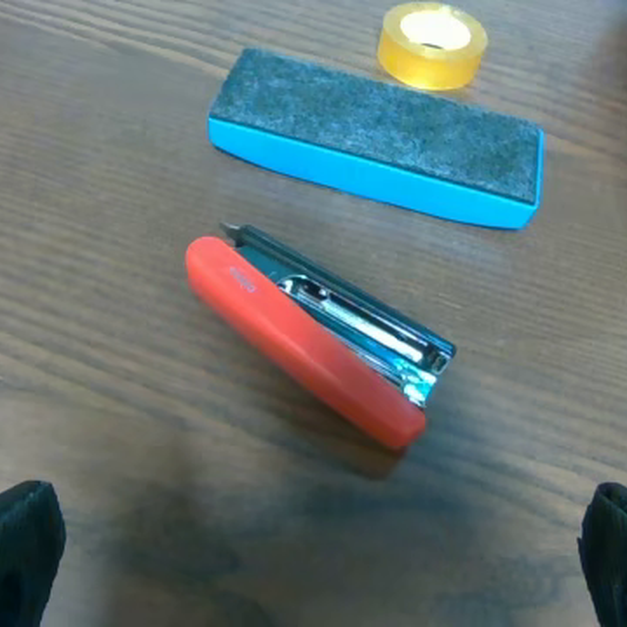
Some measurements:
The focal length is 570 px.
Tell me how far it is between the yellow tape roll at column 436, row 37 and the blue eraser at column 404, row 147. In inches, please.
4.1 inches
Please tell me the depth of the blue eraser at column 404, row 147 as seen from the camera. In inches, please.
9.4 inches
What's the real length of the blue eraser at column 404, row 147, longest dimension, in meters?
0.143 meters
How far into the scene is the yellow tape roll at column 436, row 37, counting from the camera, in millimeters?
302 millimeters
